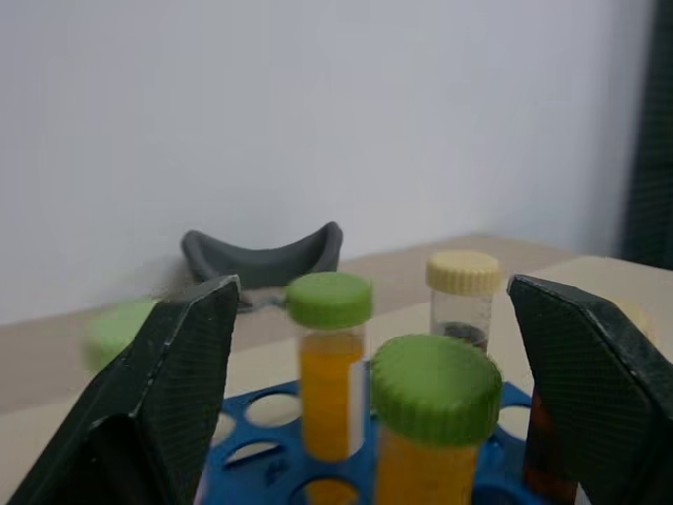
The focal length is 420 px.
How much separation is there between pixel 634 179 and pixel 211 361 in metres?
1.168

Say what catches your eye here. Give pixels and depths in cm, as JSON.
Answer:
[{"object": "green-capped yellow tube", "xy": [437, 430], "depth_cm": 9.6}]

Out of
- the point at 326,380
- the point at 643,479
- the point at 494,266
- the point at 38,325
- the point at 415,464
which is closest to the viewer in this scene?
the point at 643,479

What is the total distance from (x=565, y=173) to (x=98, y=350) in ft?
3.073

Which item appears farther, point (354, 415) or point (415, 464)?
point (354, 415)

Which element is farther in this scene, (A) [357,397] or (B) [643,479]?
(A) [357,397]

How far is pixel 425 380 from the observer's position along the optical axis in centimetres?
10.4

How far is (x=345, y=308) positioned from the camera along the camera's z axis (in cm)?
15.7

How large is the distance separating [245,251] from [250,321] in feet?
0.371

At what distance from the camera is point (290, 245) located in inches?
20.92

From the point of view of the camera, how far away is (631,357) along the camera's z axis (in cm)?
6.3

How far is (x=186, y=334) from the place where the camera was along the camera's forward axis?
7.0 cm

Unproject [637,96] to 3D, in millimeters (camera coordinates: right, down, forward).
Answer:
(668, -349, 916)

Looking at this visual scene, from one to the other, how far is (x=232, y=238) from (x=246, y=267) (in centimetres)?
5.2

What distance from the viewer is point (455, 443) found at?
0.098 m

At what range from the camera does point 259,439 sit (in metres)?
0.185

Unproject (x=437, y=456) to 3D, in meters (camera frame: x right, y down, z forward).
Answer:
(0.026, 0.051, 0.105)

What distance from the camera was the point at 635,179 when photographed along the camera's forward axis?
3.204 ft
